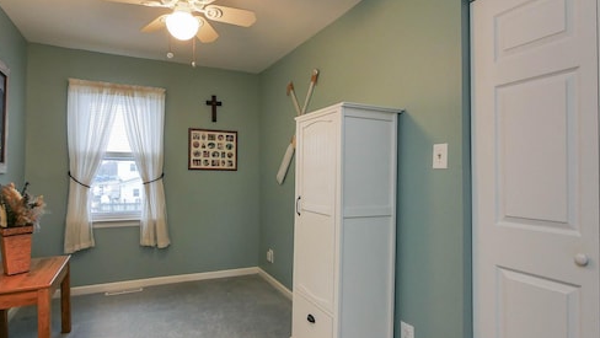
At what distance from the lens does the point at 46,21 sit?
2.50 meters

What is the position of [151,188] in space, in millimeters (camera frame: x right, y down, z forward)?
(-1615, 215, 3311)

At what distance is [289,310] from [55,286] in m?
1.87

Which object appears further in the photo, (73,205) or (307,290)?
(73,205)

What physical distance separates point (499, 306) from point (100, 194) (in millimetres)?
3442

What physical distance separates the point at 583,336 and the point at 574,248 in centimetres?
33

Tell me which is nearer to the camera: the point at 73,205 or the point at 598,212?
the point at 598,212

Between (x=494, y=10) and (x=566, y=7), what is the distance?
0.30 metres

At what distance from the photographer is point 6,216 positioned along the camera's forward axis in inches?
71.3

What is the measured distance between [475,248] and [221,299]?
2.30 metres

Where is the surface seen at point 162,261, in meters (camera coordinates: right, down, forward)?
(-1.54, 1.03, 3.40)

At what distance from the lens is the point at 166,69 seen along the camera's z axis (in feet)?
11.4

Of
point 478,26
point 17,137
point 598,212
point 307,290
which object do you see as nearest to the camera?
point 598,212

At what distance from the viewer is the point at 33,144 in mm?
2870

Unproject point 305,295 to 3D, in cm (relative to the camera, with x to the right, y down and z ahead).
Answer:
(3, 83, 209)

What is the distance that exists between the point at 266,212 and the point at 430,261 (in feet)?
7.39

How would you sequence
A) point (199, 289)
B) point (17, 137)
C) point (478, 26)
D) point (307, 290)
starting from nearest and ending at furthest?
point (478, 26)
point (307, 290)
point (17, 137)
point (199, 289)

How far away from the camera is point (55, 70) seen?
2.96 m

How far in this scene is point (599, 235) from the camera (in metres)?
1.29

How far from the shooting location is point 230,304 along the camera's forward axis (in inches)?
116

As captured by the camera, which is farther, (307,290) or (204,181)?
(204,181)

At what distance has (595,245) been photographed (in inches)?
51.1

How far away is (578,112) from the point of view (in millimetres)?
1361
